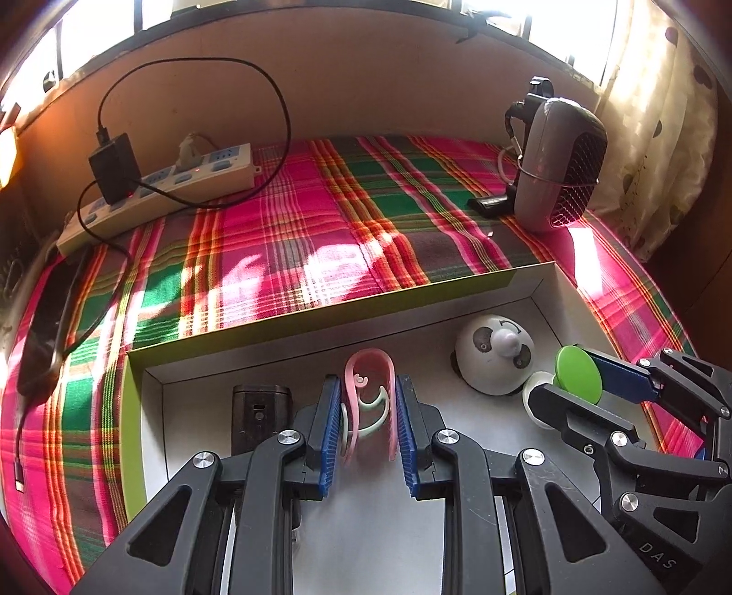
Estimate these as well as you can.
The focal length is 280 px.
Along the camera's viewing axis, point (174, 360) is 4.2 inches out.
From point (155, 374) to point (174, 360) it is 0.7 inches.
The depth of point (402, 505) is 3.9 inches.
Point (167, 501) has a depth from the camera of 1.8 inches.
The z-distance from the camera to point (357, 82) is 10.9 inches.
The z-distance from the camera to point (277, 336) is 4.6 inches.
